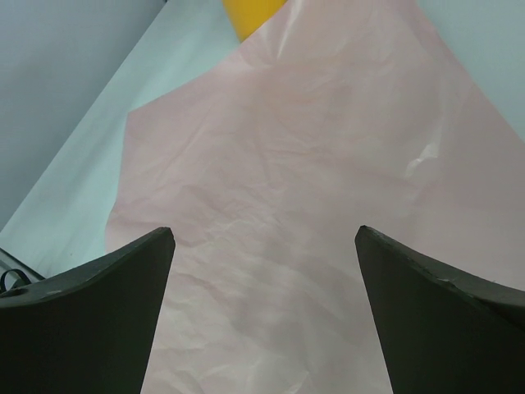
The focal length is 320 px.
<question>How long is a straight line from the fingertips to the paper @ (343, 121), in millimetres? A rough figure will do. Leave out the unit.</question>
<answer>317</answer>
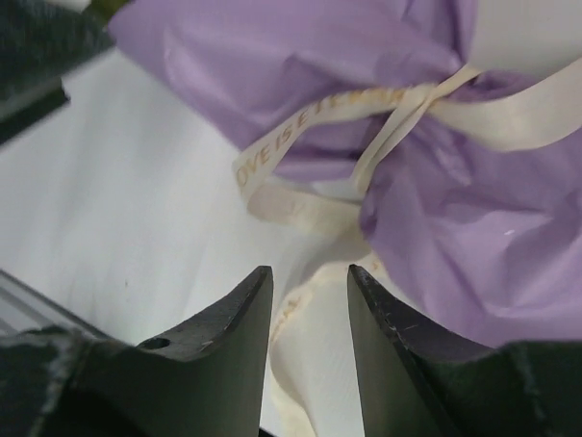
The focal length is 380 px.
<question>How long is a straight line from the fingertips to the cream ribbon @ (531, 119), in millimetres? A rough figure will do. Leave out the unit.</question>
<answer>112</answer>
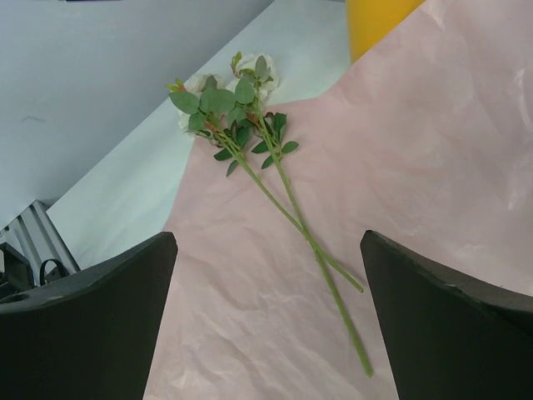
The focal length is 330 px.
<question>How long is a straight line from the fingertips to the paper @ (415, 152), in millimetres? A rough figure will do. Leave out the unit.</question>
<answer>321</answer>
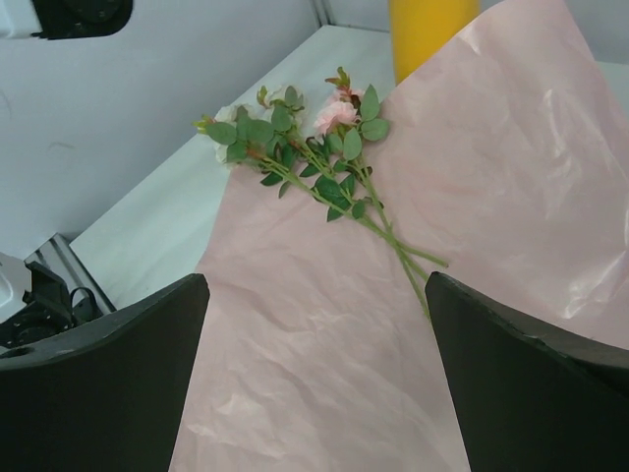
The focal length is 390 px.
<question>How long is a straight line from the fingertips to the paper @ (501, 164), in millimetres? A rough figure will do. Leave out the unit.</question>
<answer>373</answer>
